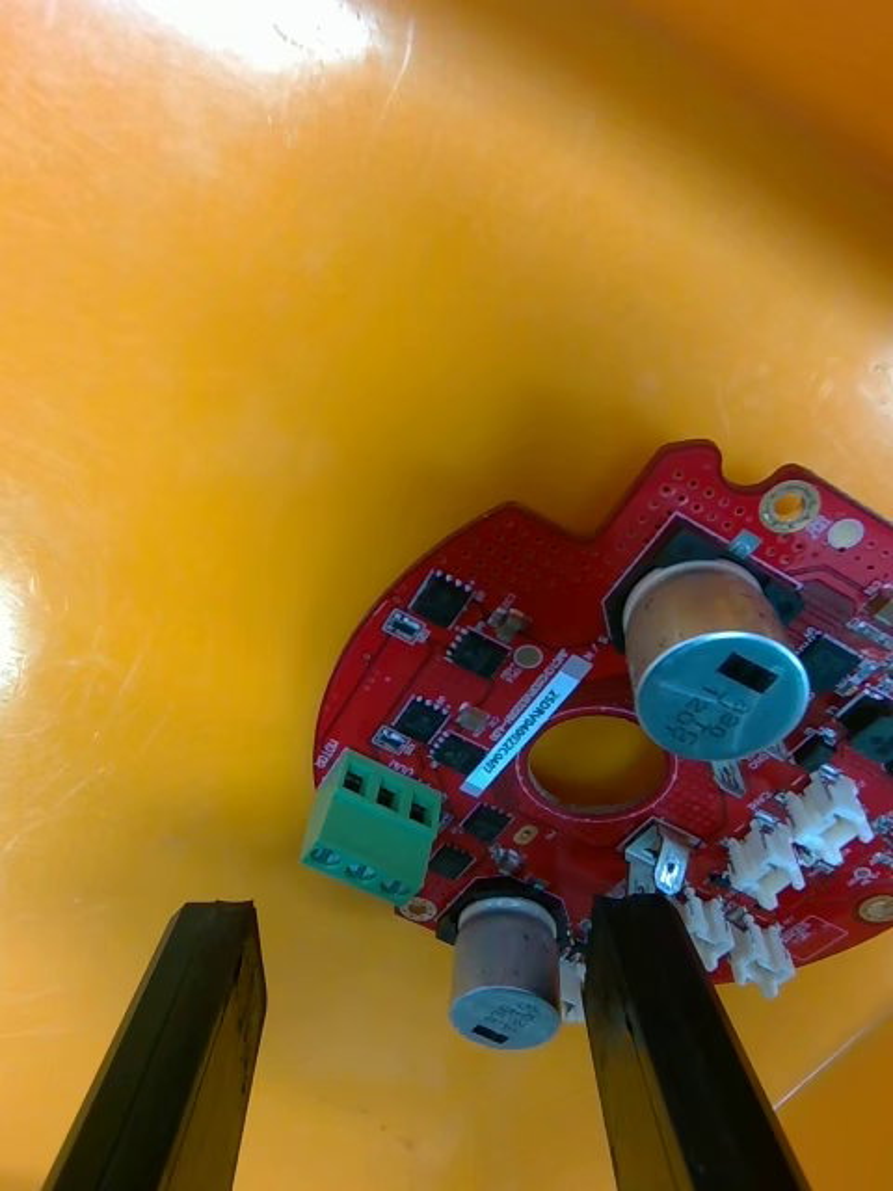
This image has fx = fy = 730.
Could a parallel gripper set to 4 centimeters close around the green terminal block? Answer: Yep
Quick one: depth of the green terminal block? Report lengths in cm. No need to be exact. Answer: Approximately 10 centimeters
